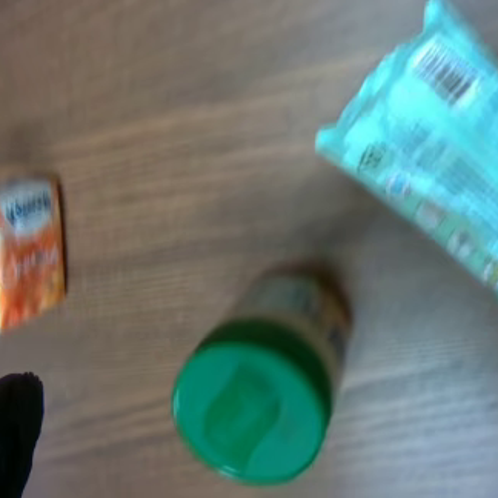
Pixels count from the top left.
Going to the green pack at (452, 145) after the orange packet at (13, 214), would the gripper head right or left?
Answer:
right
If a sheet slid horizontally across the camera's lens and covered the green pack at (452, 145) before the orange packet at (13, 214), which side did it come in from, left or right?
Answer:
right
